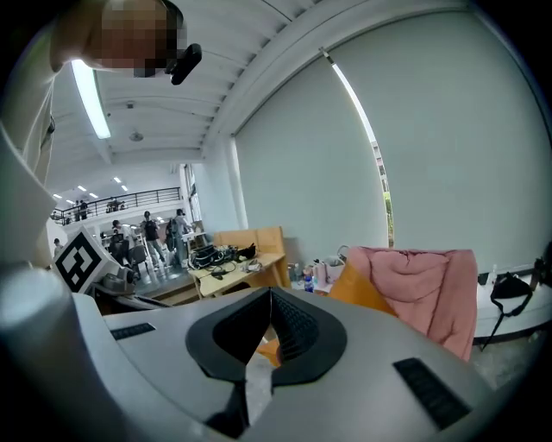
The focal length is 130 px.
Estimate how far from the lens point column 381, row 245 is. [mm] 851 mm
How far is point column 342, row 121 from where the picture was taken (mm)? 824 mm
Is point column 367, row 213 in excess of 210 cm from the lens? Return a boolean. False
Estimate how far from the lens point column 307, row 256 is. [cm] 135.9 cm
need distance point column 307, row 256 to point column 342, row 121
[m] 1.317 m
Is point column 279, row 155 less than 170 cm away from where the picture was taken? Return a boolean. True
